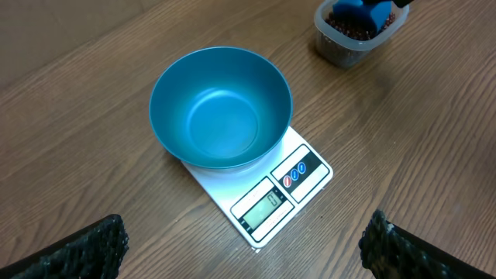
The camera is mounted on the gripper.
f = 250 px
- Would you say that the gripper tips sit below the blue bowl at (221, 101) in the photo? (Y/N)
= Y
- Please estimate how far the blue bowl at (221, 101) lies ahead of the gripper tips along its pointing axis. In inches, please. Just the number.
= 11.2
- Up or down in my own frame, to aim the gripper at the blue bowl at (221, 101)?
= down
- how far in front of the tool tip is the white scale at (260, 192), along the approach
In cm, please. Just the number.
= 19.7
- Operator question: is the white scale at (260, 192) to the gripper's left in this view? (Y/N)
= N
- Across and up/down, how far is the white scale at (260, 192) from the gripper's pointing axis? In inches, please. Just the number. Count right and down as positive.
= [0.6, 5.3]
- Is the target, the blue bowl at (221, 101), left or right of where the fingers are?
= left
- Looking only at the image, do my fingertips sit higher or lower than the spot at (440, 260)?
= higher
